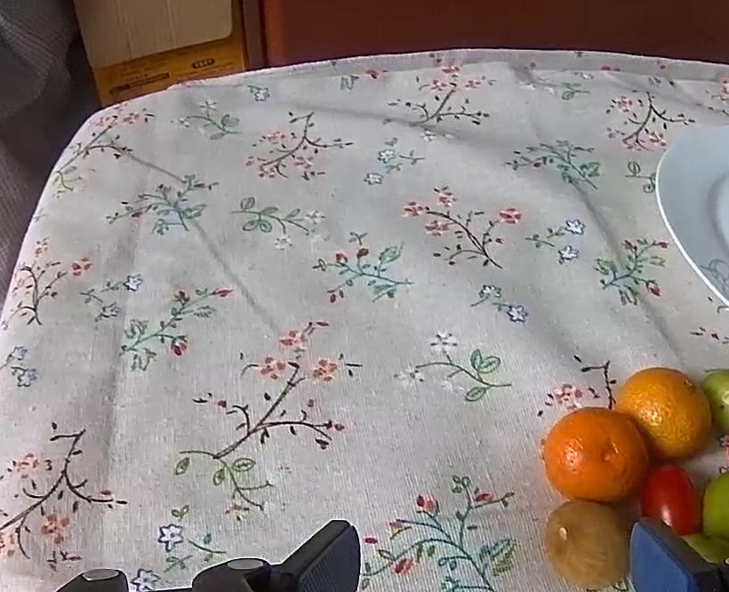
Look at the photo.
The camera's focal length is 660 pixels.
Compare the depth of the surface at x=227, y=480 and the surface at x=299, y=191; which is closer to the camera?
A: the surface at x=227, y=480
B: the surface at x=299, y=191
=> A
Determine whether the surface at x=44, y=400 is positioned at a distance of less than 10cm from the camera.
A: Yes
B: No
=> B
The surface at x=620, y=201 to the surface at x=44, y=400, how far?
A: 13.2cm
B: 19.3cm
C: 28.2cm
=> C
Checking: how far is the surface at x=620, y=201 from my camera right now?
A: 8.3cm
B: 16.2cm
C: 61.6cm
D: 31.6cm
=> D
